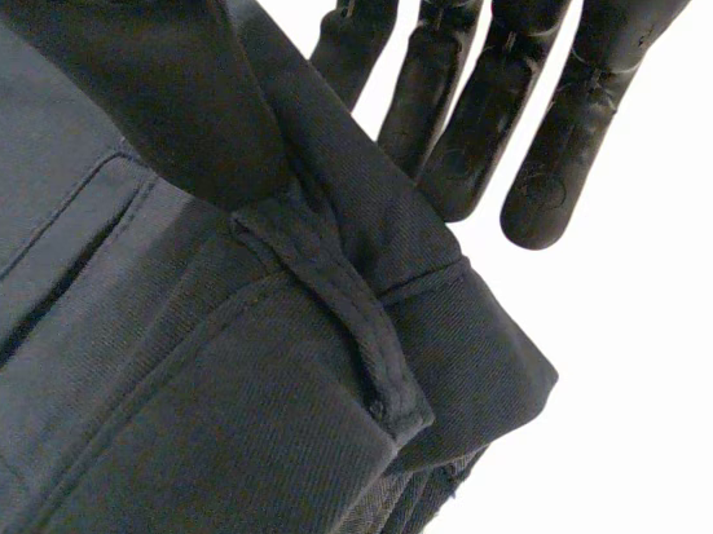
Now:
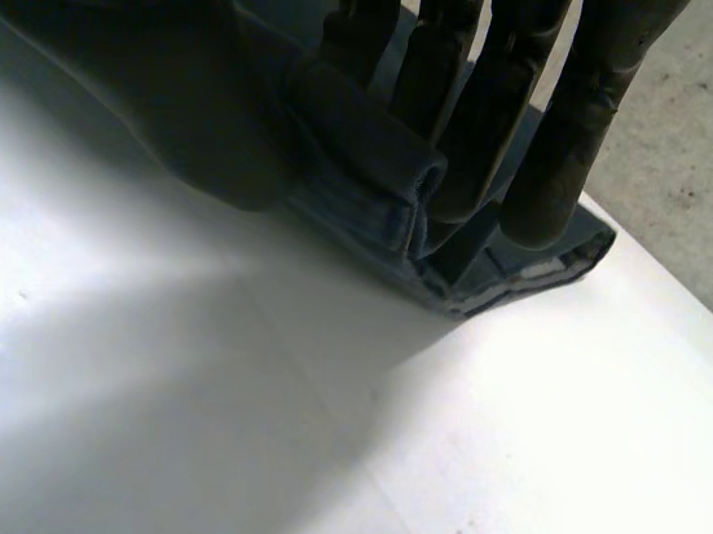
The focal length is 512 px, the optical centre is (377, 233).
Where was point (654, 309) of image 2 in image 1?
[596, 338]
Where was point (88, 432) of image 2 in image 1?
out of view
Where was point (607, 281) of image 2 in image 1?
[539, 329]
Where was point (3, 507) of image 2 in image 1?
out of view
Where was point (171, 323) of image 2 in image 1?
out of view
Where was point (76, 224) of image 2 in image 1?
out of view
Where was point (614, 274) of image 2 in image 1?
[545, 315]
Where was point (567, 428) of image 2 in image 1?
out of view
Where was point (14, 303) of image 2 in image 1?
out of view
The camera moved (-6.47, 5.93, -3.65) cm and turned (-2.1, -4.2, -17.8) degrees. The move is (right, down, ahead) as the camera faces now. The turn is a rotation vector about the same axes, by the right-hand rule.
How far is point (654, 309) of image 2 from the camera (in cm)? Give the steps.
Match in image 1: (596, 338)
Lens distortion: small
With the camera's turn undone = (596, 338) rotated by (2.1, 4.2, 17.8) degrees = (598, 391)
Parallax in y = 391 - 309 = 82 px
Pixels from centre = 391 - 233 = 158 px
Depth = (focal length × move down - pixels from centre × move ahead) / parallax = (512 × 5.93 - 158 × (-3.65)) / 82 = (3036.16 - (-576.7)) / 82 = 3612.86 / 82 = 44.1 cm
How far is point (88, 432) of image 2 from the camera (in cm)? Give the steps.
Match in image 1: out of view, so can't triangulate
Depth ≈ 12.4 cm
